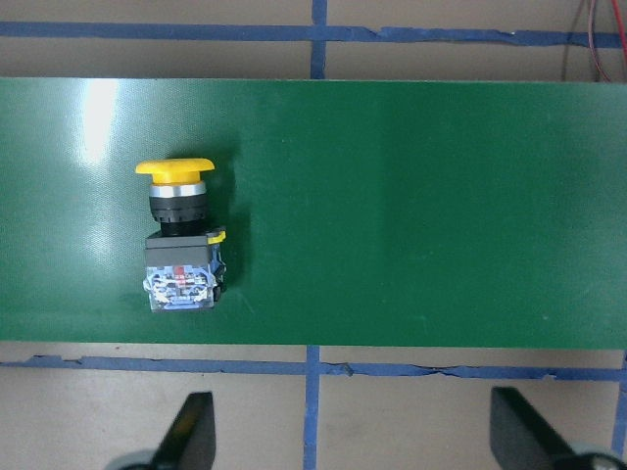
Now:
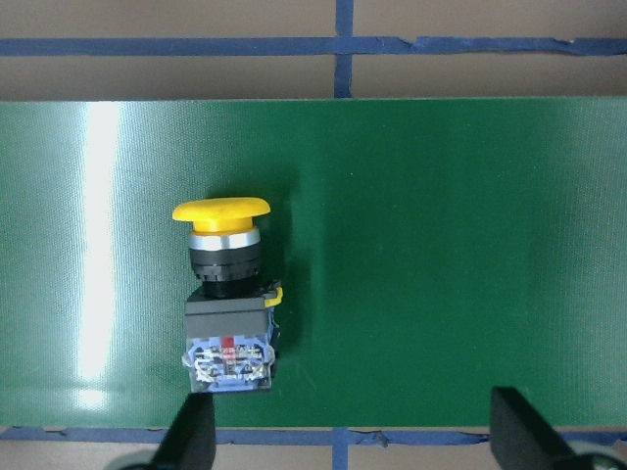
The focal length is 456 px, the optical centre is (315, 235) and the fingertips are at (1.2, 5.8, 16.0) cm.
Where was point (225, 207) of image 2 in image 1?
[175, 163]
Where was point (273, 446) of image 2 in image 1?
[257, 374]
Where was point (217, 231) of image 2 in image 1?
[170, 182]
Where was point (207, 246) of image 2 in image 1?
[162, 194]
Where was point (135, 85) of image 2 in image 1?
[135, 63]
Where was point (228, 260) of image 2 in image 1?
[178, 206]
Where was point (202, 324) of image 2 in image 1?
[158, 256]
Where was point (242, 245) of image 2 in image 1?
[190, 194]
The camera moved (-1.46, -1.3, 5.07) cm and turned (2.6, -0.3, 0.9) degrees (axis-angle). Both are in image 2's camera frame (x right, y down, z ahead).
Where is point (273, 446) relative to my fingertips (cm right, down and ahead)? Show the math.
Same point in image 1: (257, 374)
Lens distortion: small
Corrected for the turn = (257, 374) rotated by (-2.6, 0.3, -0.9) degrees = (261, 398)
Disparity in y = 398 - 446 = -48 px
Pixels from centre = 398 - 235 = 163 px
Depth = (focal length · move down - pixels from centre · move ahead) / disparity = (456 · (-1.3) - 163 · 5.07) / (-48) = (-592.8 - 826.41) / (-48) = -1419.21 / (-48) = 29.6 cm
Right of the camera = (x - centre x) · depth / focal length = (273 - 315) · 29.6 / 456 = -2.7 cm
Down from the camera = (y - centre y) · depth / focal length = (446 - 235) · 29.6 / 456 = 13.7 cm
From the fingertips = (right, down, depth) - fingertips = (-2.7, 13.7, 29.6) - (1.2, 5.8, 16.0) = (-3.9, 7.9, 13.6) cm
Between the fingers? no
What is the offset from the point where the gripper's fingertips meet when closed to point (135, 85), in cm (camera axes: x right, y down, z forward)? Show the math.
Same point in image 1: (135, 63)
Lens distortion: small
Corrected for the turn = (135, 63) rotated by (-2.6, 0.3, -0.9) degrees = (138, 89)
Disparity in y = 89 - 85 = 4 px, too small to triangulate
Estimated depth ≈ 26.7 cm
Right of the camera = (x - centre x) · depth / focal length = (135 - 315) · 26.7 / 456 = -10.5 cm
Down from the camera = (y - centre y) · depth / focal length = (85 - 235) · 26.7 / 456 = -8.8 cm
From the fingertips = (right, down, depth) - fingertips = (-10.5, -8.8, 26.7) - (1.2, 5.8, 16.0) = (-11.7, -14.6, 10.7) cm
Between the fingers? no
